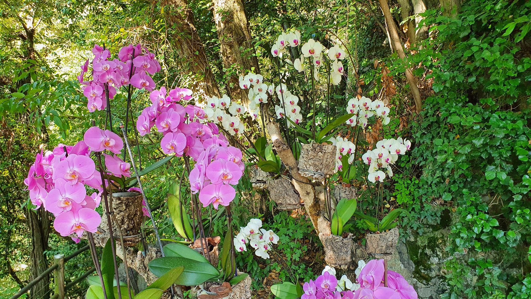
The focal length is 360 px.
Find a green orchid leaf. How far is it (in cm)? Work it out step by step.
Location: (189, 273)
Opposite edges: (148, 264), (219, 275)
Size in pixels = sqrt((219 - 148)**2 + (275 - 264)**2) = 72 px
Physical size ~ 16.1 cm
Depth = focal length * physical size / size in pixels = 360 * 16.1 / 72 = 80.5 cm
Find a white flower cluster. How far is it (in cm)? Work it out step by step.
Location: (255, 91)
Opposite edges: (252, 73), (257, 117)
Size in pixels = sqrt((257 - 252)**2 + (117 - 73)**2) = 44 px
Physical size ~ 16.6 cm
Depth = focal length * physical size / size in pixels = 360 * 16.6 / 44 = 135.8 cm
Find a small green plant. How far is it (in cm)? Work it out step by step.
Location: (383, 222)
Opposite edges: (356, 216), (408, 214)
Size in pixels = sqrt((408 - 356)**2 + (216 - 214)**2) = 52 px
Physical size ~ 19.8 cm
Depth = focal length * physical size / size in pixels = 360 * 19.8 / 52 = 137.1 cm
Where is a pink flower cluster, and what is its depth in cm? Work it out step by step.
Location: (195, 144)
Opposite edges: (152, 91), (234, 196)
Size in pixels = sqrt((234 - 152)**2 + (196 - 91)**2) = 133 px
Physical size ~ 28.7 cm
Depth = focal length * physical size / size in pixels = 360 * 28.7 / 133 = 77.7 cm
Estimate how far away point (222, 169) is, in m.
0.733
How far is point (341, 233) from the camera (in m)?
1.276
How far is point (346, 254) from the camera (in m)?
1.235
